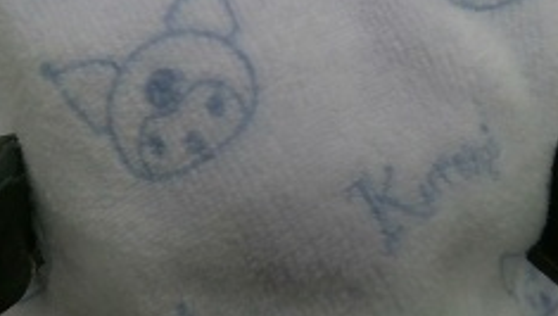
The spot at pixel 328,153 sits 8cm from the camera.
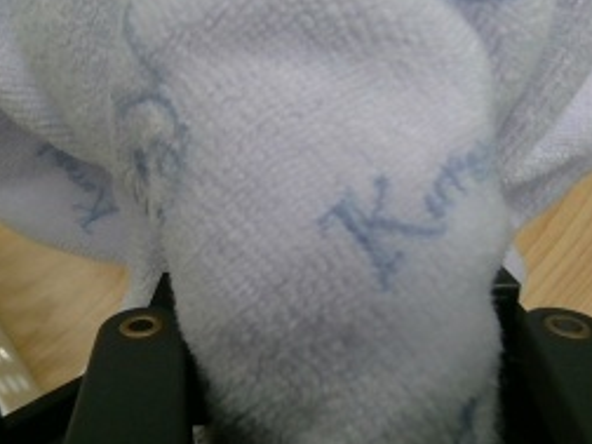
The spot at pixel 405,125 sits 7cm from the camera.
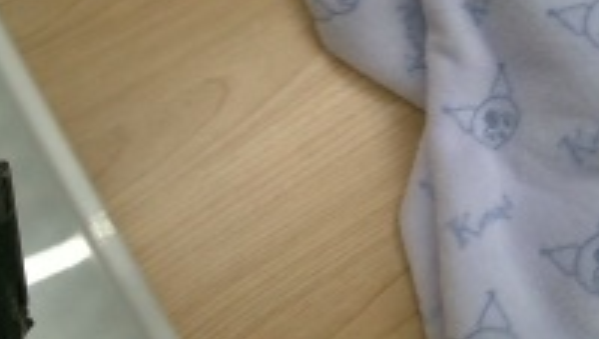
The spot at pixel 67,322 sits 21cm from the camera.
